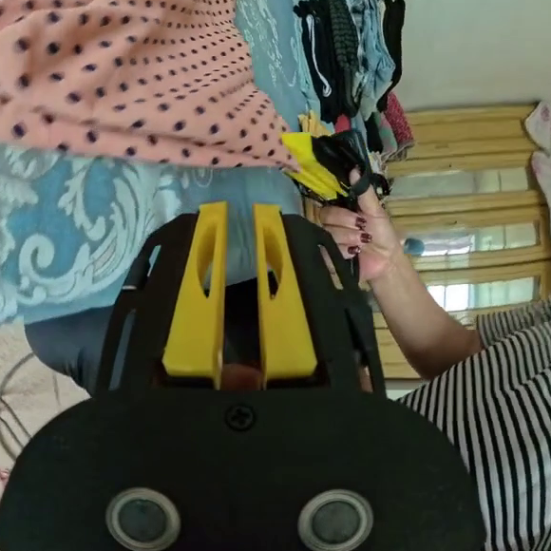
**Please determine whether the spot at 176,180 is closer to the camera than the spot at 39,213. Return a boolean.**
False

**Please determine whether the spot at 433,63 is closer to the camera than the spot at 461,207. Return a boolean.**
True

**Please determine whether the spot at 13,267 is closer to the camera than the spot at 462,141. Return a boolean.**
True

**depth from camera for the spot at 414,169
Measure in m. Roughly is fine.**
1.9 m.

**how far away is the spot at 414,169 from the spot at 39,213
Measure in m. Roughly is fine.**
2.4 m.

